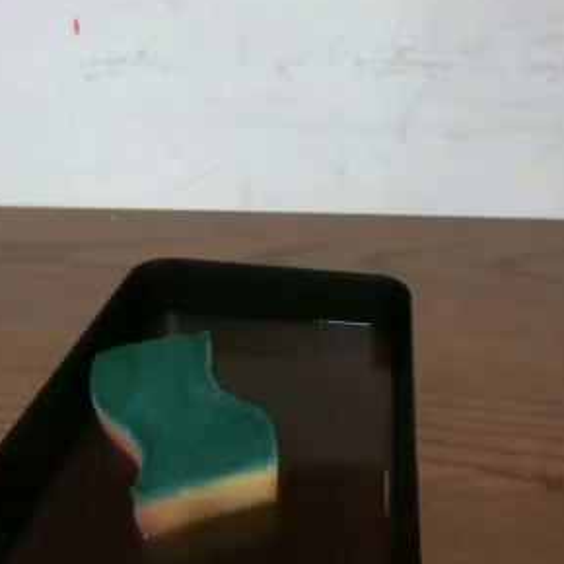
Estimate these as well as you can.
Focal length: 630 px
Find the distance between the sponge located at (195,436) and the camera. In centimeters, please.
about 30.9cm
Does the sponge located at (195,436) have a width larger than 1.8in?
yes
